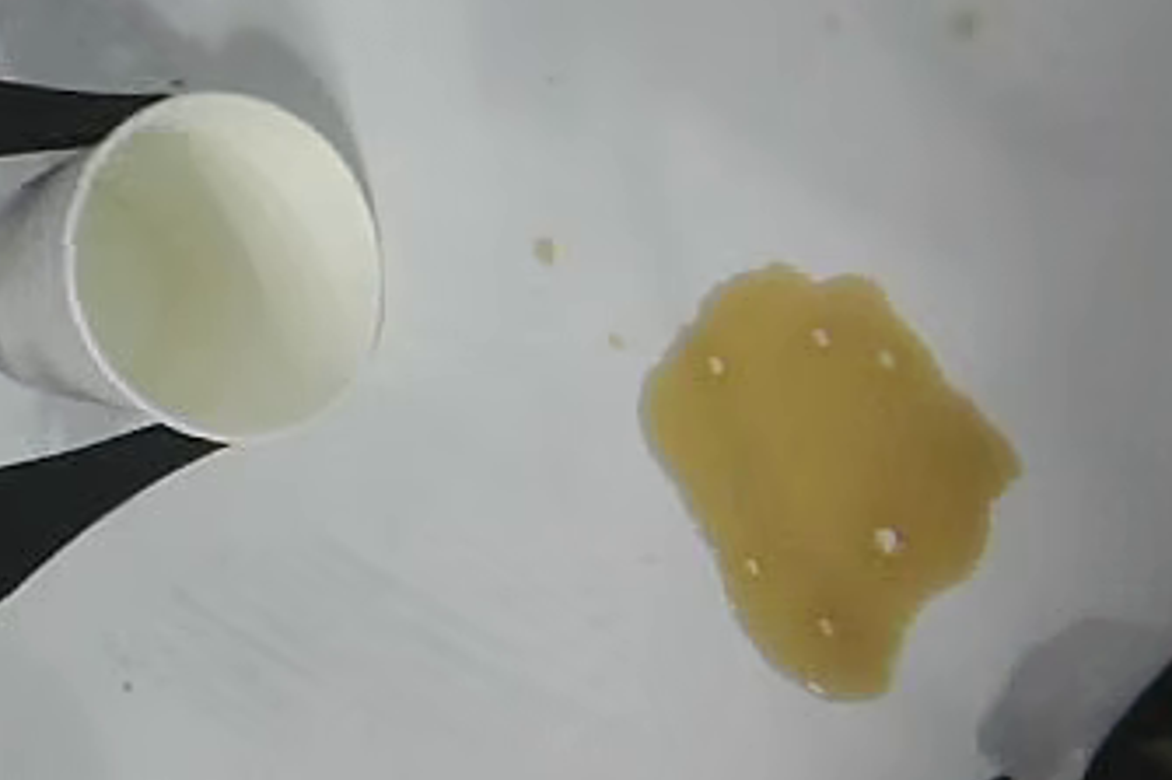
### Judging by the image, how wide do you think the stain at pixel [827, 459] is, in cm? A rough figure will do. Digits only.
6

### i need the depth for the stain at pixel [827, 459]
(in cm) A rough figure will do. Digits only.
30

